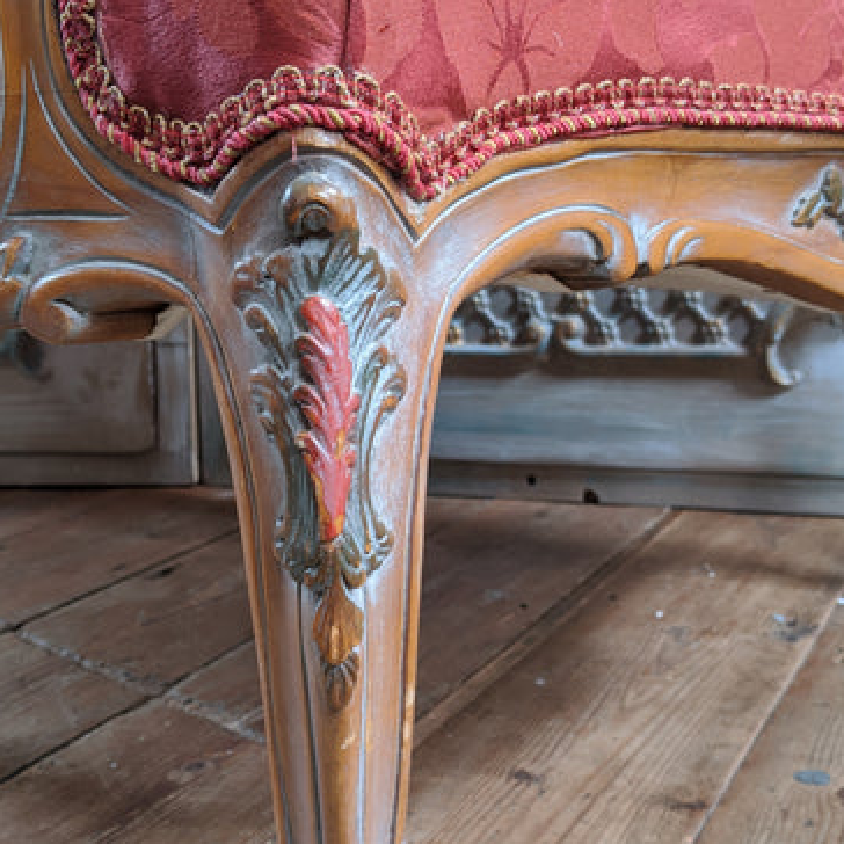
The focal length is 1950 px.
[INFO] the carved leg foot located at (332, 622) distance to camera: 560 mm.
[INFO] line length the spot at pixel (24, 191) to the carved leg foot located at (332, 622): 175 mm.
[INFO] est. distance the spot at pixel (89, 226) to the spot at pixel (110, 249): 10 mm.
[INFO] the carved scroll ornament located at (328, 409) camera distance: 543 mm.
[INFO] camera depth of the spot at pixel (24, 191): 616 mm.
